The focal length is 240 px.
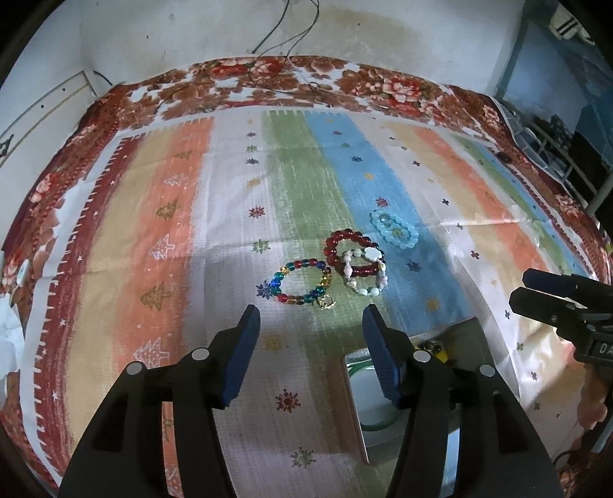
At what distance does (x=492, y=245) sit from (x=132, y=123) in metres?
0.916

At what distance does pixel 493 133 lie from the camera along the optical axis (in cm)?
74.7

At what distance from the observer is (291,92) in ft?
1.976

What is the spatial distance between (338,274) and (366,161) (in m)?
0.251

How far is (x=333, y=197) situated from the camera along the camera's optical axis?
0.337 meters

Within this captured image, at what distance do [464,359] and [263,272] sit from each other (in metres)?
0.237

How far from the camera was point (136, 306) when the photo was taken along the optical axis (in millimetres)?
206

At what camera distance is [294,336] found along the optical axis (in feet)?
0.718

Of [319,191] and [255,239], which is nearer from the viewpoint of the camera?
[255,239]

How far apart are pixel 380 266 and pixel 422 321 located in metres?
0.083

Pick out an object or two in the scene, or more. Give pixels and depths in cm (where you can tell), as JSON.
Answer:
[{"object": "white stone bracelet", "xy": [365, 276]}, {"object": "floral blanket", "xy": [267, 80], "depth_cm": 62.0}, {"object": "white wall", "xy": [191, 34]}, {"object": "multicolour bead bracelet", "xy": [302, 281]}, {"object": "dark red bead bracelet", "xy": [346, 249]}, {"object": "pale blue bracelet", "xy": [394, 229]}]

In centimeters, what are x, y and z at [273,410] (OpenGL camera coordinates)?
(-3.3, -13.8, -17.3)

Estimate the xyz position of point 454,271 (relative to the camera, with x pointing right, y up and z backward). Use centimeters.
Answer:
(20.1, -2.4, -28.7)

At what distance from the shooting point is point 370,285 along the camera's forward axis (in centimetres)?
26.3

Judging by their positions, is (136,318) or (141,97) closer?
(136,318)

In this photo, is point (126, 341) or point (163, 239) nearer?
point (126, 341)

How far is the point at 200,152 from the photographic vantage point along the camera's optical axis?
37.2 centimetres

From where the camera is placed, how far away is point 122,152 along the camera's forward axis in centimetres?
37.4
